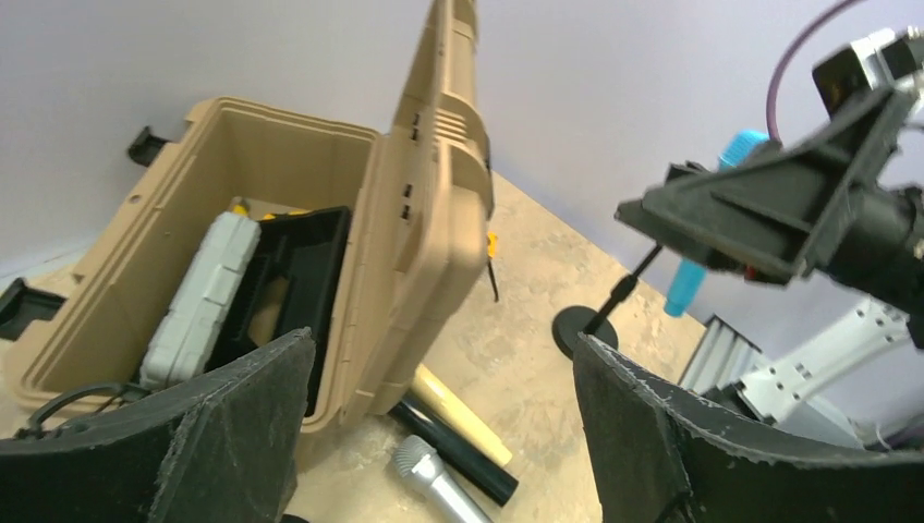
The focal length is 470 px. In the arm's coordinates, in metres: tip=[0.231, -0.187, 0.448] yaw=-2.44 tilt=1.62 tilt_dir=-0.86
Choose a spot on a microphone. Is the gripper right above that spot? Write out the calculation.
Microphone: pixel (418, 463)
Going straight down, the gripper lands: below the image
Gap right in the image ≈ 0.048 m
Gap up in the image ≈ 0.116 m
Image right, in the arm's axes = (cos(yaw), sin(yaw)) = (cos(-2.44), sin(-2.44)) = (-0.764, -0.645)
Image up, in the arm's axes = (-sin(yaw), cos(yaw)) = (0.645, -0.764)
Move = gap right * image right + gap up * image up = 0.048 * (-0.764, -0.645) + 0.116 * (0.645, -0.764) = (0.038, -0.120) m
New position = tip + move = (0.231, -0.187) + (0.038, -0.120) = (0.269, -0.307) m
Distance to move = sqrt(0.038^2 + (-0.120)^2) = 0.126 m
Lined up (within 0.02 m)? 0.126 >= 0.02, so no
